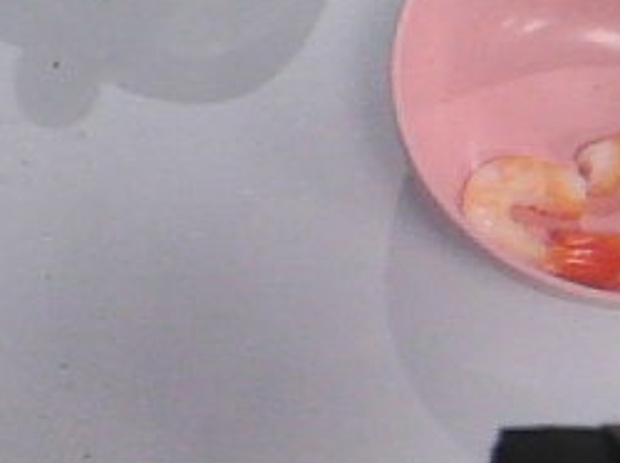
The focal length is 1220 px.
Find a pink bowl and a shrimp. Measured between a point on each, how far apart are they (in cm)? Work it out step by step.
Pink bowl: at (596, 8), depth ≈ 40.1 cm
Shrimp: at (519, 189), depth ≈ 38.4 cm
Difference in the image plane ≈ 6.6 cm
Depth difference = 40.1 - 38.4 = 1.7 cm
Total distance = √(difference in the image plane² + depth difference²) = √(6.6² + 1.7²) = 6.8 cm
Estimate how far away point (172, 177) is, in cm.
40.9
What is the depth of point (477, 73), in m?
0.397
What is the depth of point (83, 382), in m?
0.387
